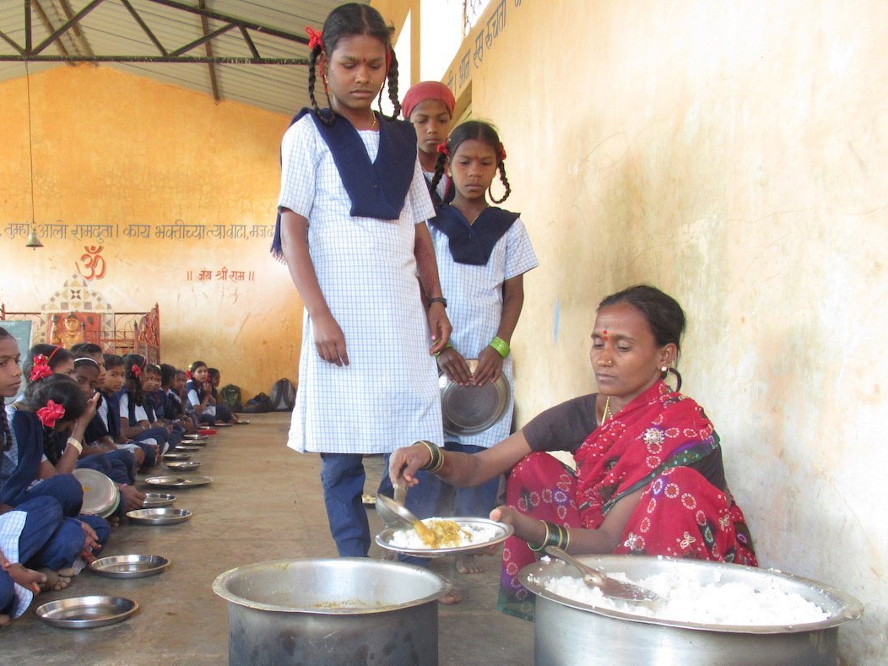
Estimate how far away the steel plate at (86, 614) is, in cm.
250.8
